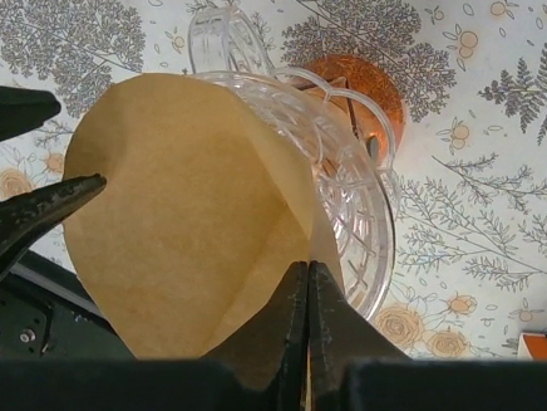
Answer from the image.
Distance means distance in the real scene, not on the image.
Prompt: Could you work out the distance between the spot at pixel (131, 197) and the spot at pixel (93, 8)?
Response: 26.7 centimetres

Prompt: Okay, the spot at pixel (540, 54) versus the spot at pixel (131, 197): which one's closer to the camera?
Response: The spot at pixel (131, 197)

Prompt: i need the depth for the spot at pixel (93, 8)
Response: 37.9 centimetres

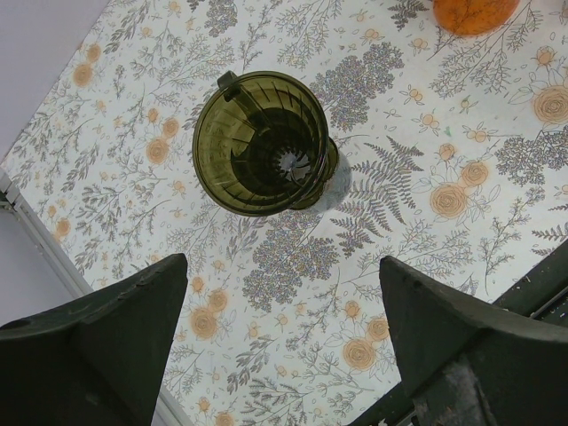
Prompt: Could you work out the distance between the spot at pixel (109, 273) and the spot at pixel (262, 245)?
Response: 26.6 centimetres

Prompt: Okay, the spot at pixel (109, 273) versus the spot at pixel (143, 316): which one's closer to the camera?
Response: The spot at pixel (143, 316)

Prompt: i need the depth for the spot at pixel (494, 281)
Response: 38.5 centimetres

